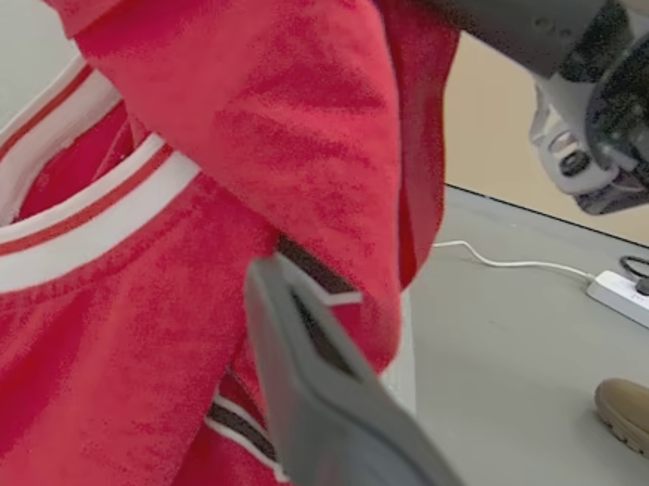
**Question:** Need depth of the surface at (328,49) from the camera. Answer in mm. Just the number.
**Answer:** 153

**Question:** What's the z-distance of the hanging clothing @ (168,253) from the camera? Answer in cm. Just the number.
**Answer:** 16.0

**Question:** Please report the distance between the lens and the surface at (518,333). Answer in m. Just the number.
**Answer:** 1.299

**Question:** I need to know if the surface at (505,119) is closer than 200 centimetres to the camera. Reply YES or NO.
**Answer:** YES.

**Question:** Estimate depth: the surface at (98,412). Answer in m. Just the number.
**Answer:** 0.155

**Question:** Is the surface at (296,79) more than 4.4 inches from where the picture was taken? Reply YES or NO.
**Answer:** YES.

